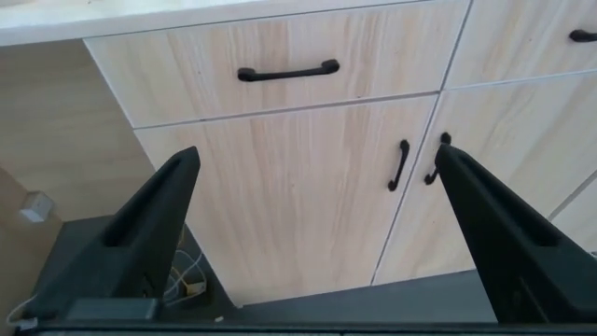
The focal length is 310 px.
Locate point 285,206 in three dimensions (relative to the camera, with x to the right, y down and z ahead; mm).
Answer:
(-26, 90, 667)

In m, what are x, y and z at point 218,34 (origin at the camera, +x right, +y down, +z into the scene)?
(-0.092, -0.153, 0.353)

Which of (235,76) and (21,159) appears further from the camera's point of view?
(21,159)

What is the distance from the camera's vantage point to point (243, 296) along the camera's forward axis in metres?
0.974

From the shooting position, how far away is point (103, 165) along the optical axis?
1.051m

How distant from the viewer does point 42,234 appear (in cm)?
113.0

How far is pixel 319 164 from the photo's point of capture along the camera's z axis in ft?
1.905

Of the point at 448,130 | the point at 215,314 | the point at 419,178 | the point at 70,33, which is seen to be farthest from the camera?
the point at 215,314

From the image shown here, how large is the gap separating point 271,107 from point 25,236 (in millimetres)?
1155

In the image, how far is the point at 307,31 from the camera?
1.210ft

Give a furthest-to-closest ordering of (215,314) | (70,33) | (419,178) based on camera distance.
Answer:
1. (215,314)
2. (419,178)
3. (70,33)

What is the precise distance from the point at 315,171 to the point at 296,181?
4.6 cm

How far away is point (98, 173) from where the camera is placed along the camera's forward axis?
3.524ft

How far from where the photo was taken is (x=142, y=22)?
12.92 inches

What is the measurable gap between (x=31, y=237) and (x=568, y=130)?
5.418 feet

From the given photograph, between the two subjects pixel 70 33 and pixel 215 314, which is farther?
pixel 215 314

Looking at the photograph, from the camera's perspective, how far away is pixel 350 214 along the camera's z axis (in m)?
0.706

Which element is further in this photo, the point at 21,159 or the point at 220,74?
the point at 21,159

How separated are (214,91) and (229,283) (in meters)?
0.666

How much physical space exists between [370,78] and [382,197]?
35.6 centimetres

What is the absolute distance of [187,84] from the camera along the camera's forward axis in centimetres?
39.6

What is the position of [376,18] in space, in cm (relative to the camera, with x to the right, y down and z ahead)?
(9.7, -18.1, 37.2)

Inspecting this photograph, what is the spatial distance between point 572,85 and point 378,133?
0.377 meters
